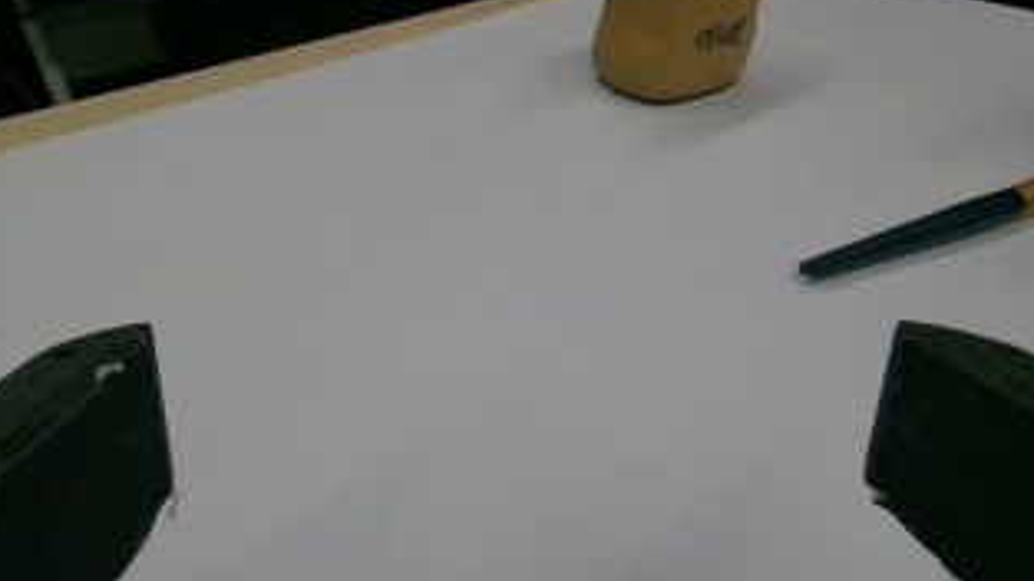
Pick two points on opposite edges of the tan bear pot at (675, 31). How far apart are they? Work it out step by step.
Actual size ~ 7.8 cm
Opposite edges: (599, 26), (754, 26)
Size in the image = 754 - 599 = 155 px
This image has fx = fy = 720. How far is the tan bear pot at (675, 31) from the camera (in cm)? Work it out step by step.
Distance = focal length * actual size / size in the image = 720 * 7.8 / 155 = 36.2 cm
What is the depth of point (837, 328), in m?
0.24
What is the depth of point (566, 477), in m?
0.19
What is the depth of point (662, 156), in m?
0.33
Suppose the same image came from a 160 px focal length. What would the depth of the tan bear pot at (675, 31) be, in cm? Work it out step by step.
Distance = focal length * actual size / size in the image = 160 * 7.8 / 155 = 8.1 cm
